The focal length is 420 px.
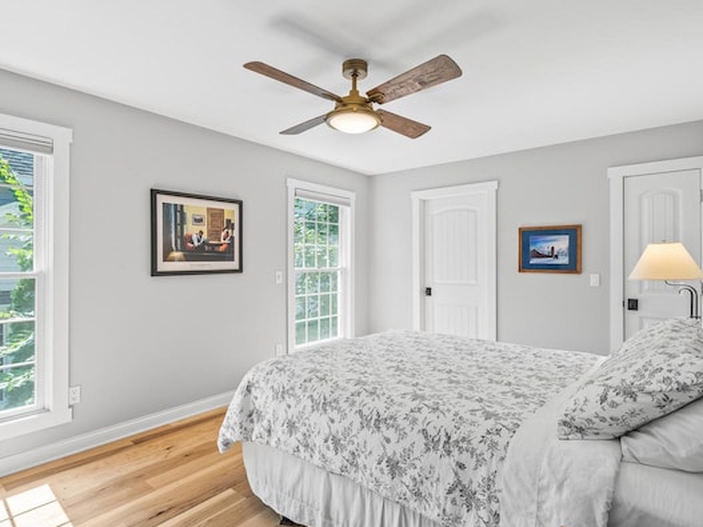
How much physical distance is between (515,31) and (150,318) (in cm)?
312

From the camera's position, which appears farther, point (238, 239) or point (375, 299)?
point (375, 299)

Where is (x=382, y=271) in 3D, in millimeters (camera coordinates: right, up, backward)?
(391, -101, -5359)

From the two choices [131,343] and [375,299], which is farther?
[375,299]

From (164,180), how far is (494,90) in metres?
2.57

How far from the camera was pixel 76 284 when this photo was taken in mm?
2879

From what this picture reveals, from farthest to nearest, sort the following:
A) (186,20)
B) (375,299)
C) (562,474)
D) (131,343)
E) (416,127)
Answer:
(375,299) > (131,343) > (416,127) > (186,20) > (562,474)

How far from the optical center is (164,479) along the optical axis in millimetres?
2510

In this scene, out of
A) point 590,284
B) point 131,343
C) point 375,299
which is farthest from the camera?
point 375,299

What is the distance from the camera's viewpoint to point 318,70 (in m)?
2.54

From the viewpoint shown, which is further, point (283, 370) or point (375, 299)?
point (375, 299)

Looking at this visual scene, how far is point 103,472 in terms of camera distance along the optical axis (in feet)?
8.48

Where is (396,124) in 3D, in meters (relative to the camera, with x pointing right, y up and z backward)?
(0.28, 0.86, -2.60)

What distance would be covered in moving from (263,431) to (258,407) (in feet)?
0.42

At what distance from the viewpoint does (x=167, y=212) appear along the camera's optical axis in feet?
11.0

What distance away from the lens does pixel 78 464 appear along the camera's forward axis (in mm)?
2687

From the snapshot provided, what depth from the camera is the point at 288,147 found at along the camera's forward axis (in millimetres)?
4198

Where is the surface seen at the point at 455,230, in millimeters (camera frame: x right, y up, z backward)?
(1186, 382, -4782)

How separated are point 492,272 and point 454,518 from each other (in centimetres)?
326

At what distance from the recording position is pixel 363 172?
209 inches

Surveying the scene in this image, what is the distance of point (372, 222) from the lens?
5.47 m

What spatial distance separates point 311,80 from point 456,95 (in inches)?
39.9

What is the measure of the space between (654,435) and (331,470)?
4.04ft
